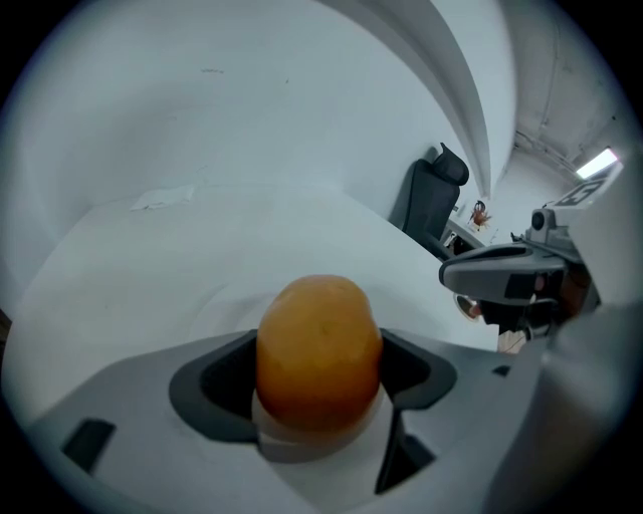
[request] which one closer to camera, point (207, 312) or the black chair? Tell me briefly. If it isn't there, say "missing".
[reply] Comparing point (207, 312) with the black chair, the nearer to the camera is point (207, 312).
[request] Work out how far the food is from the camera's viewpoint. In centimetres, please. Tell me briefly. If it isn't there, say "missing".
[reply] The food lies at roughly 5.3 cm from the camera.
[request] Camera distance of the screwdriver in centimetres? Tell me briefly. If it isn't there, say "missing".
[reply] missing
